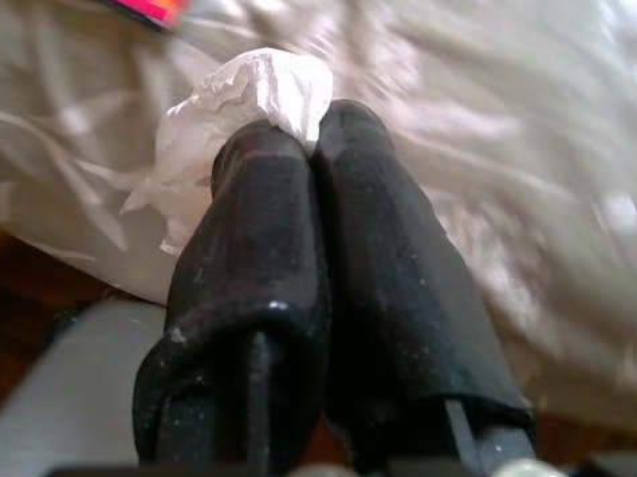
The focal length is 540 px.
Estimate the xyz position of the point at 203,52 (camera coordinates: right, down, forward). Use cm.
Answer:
(-5.1, -8.2, 23.3)

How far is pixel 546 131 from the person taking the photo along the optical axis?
0.849 feet

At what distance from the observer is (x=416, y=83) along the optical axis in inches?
9.70

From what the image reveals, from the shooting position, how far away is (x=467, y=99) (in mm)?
251

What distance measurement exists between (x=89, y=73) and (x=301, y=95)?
0.182 meters

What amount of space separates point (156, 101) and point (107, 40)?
0.106 feet

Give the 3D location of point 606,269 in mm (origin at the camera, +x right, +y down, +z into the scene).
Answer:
(146, 16, 284)

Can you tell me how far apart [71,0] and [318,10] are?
106 mm

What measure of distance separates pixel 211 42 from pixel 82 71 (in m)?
0.059

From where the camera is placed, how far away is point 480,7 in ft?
0.808

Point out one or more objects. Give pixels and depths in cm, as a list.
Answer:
- crumpled white tissue (243, 109): 9.4 cm

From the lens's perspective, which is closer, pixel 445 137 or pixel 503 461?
pixel 503 461

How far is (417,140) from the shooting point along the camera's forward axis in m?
0.249

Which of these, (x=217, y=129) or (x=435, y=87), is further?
(x=435, y=87)

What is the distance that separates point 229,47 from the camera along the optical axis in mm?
234

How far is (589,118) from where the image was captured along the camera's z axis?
0.261m

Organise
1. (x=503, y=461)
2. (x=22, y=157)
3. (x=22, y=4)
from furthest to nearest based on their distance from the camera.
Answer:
(x=22, y=157) → (x=22, y=4) → (x=503, y=461)

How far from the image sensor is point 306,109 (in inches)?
3.40
